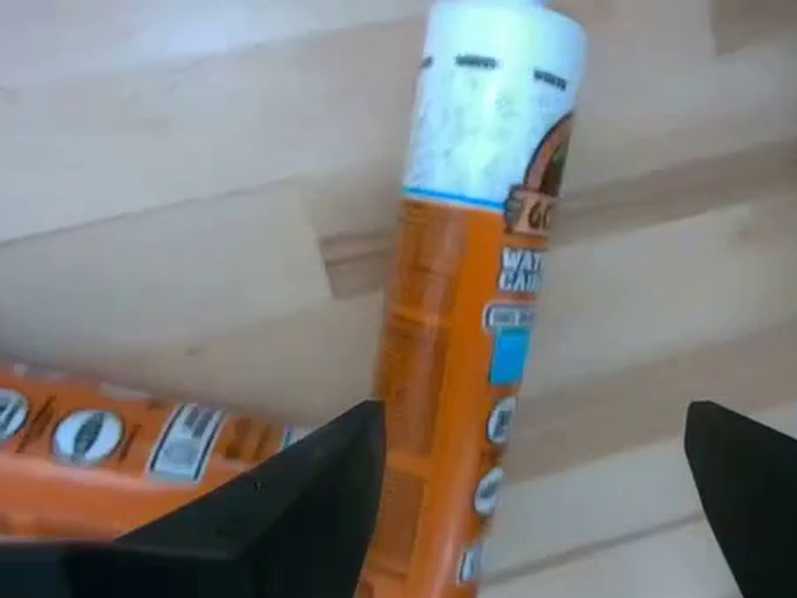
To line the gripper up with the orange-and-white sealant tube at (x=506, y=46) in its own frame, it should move 0.004 m left and 0.070 m up.
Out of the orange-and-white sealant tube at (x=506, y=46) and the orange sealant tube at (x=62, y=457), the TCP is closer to the orange-and-white sealant tube.
